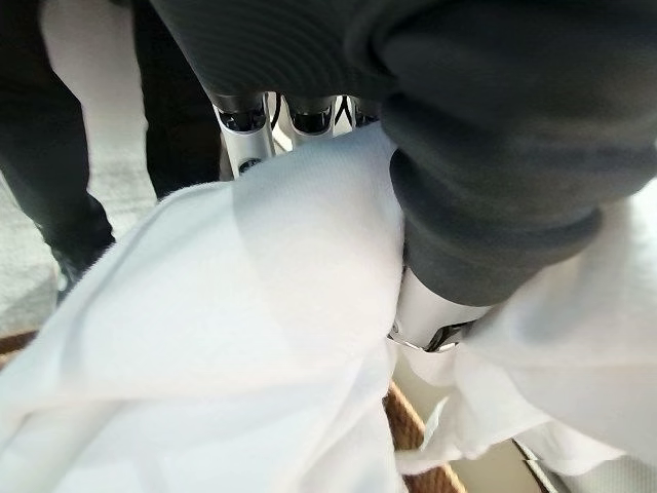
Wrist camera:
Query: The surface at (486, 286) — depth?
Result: 73 millimetres
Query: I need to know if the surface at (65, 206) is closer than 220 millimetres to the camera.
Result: No
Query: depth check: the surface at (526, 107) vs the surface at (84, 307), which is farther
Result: The surface at (84, 307)
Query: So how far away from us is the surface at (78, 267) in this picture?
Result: 594 millimetres
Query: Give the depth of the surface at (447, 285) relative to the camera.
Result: 71 millimetres
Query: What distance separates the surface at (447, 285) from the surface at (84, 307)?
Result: 88 millimetres
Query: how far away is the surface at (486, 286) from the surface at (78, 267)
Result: 723 millimetres
